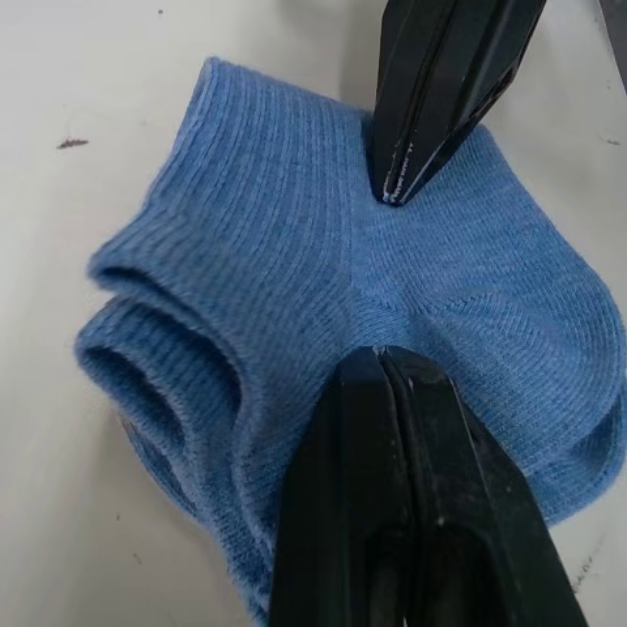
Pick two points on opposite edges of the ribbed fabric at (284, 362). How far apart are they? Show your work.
True size ≈ 10.3 cm
Endpoints: (145, 463), (524, 191)
Apparent size = sqrt((524 - 145)^2 + (463 - 191)^2) = 467 px
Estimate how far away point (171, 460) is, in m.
0.08
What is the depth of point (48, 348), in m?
0.10
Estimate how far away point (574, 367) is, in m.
0.09
